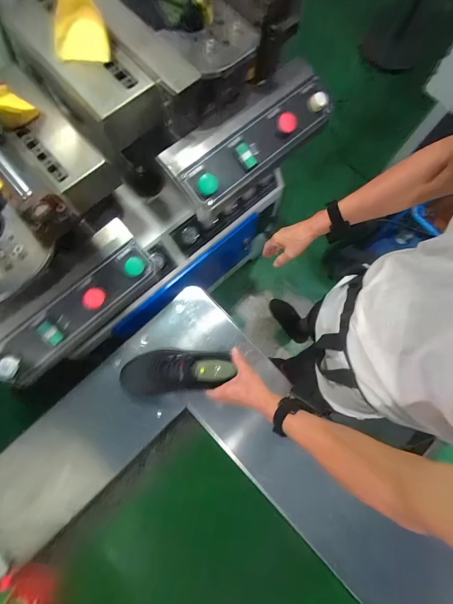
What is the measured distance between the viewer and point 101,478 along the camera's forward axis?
2.256 feet

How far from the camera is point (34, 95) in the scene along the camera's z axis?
566mm

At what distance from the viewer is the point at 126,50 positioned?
18.97 inches

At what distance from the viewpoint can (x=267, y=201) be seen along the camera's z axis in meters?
0.89

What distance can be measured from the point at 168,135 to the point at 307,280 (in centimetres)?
100.8

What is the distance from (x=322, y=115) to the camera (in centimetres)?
61.6

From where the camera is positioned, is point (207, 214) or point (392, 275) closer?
point (392, 275)

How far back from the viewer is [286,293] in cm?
138.4

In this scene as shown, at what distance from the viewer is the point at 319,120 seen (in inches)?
24.38

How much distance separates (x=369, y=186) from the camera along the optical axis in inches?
18.30

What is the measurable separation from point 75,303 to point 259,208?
0.63 meters

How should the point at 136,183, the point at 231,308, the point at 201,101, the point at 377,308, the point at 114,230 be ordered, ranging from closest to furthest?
the point at 377,308 < the point at 201,101 < the point at 114,230 < the point at 136,183 < the point at 231,308

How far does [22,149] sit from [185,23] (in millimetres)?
407

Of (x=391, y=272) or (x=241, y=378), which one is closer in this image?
(x=391, y=272)

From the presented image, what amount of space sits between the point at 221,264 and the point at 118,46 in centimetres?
73.7

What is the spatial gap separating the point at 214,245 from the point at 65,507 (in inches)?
31.33

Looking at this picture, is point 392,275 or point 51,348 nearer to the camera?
point 392,275

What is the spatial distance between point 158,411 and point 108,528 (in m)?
0.31

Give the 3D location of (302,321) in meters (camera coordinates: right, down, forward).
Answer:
(0.343, 0.088, 1.201)

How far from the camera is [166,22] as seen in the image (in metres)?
0.52

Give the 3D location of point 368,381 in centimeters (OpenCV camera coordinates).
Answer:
(21.3, 12.0, 39.9)

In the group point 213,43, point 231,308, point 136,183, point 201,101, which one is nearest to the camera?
point 213,43

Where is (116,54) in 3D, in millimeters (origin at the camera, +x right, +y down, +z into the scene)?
(-205, -461, 495)
